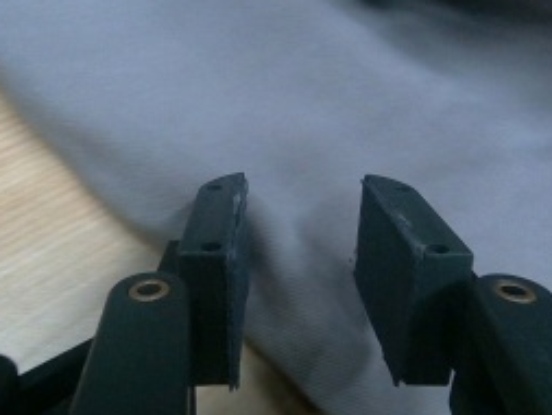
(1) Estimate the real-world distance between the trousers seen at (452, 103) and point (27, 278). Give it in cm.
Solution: About 12.2cm, straight-line.
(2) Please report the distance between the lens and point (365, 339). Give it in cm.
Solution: I'd say 9.4cm.
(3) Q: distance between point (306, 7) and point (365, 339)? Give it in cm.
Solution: Roughly 10.9cm in a straight line.
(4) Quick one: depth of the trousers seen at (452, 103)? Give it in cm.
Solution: Around 13.5cm.
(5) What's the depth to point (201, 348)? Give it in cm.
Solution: Estimated at 7.6cm.
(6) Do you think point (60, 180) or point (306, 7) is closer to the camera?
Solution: That would be point (60, 180).
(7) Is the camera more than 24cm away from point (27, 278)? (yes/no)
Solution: no
